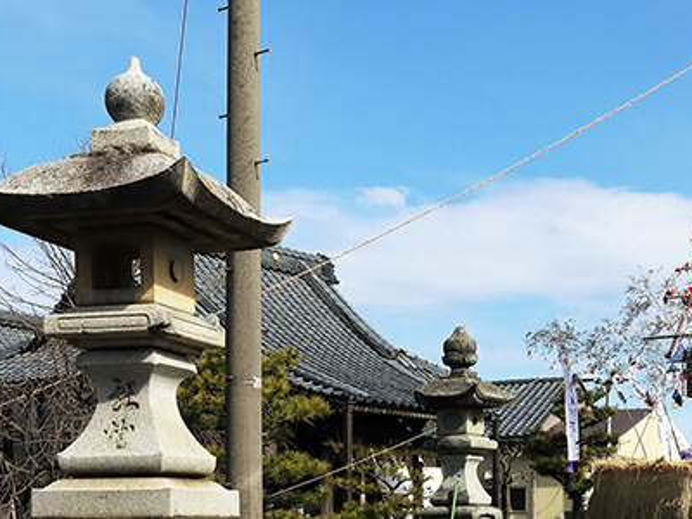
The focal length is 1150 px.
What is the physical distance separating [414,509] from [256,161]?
22.4 ft

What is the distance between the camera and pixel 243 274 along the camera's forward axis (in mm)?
6967

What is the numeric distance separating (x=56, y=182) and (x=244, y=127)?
172cm

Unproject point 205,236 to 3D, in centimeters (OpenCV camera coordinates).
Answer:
(-71, -12, 588)

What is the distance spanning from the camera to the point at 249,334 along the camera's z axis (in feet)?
22.7

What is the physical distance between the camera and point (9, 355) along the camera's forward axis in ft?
51.5

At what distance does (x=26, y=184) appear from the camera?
557 centimetres

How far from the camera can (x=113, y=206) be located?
5372mm

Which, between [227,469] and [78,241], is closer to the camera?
[78,241]

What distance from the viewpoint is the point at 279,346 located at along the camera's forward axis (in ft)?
53.6

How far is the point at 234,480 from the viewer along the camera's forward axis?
6.83 m

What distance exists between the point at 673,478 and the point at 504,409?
14225 mm

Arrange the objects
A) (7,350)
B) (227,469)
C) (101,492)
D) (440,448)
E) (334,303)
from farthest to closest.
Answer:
(334,303)
(7,350)
(440,448)
(227,469)
(101,492)

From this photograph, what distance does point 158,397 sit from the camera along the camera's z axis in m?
5.55

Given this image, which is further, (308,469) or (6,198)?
(308,469)

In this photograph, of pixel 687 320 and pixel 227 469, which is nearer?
pixel 227 469

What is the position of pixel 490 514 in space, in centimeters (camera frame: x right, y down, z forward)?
(121, 214, 955)

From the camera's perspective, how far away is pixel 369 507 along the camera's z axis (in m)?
11.9

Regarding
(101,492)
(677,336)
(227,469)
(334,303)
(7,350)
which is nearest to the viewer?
(101,492)

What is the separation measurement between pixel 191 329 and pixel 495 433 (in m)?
11.4

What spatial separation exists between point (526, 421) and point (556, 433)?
2.65 metres

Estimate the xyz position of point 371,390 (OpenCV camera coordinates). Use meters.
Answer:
(0.34, 1.74, 15.26)

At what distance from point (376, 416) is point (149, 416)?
10.5 meters
